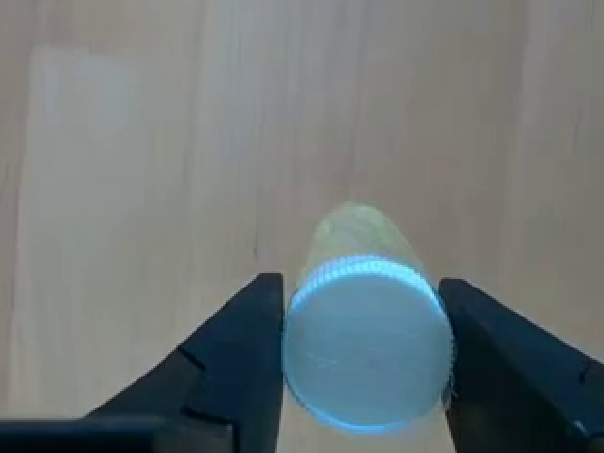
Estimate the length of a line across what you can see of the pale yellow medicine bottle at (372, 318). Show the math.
Physical span ≈ 2.4 cm
Endpoints: (286, 311), (450, 325)
Span in the image = √((450 − 286)² + (325 − 311)²) = 165 px
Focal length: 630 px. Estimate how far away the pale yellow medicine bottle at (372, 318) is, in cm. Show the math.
Depth = focal length × physical span / span in the image = 630 × 2.4 / 165 = 9.2 cm
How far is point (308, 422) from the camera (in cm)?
18.7
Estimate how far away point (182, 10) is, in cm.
17.9
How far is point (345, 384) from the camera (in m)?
0.092
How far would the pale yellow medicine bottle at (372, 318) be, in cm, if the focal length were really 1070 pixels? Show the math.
Depth = focal length × physical span / span in the image = 1070 × 2.4 / 165 = 15.6 cm
